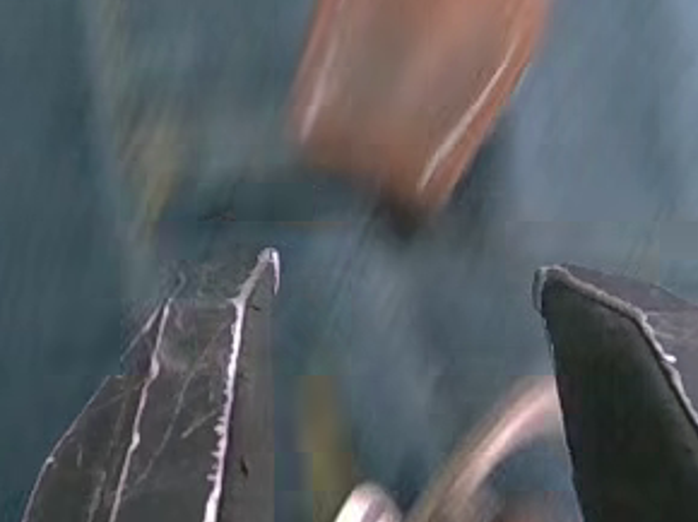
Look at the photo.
5 centimetres — is the surface at (49, 208) closer than that to the camera?
(A) No
(B) Yes
Answer:
A
Which one is less deep in the scene, the surface at (229, 37) or the surface at (660, 34)?
(A) the surface at (660, 34)
(B) the surface at (229, 37)
Answer:
B
How far does the camera sit from the surface at (44, 503)?
(A) 4.2 centimetres
(B) 6.5 centimetres
(C) 15.4 centimetres
(D) 10.0 centimetres
Answer:
B
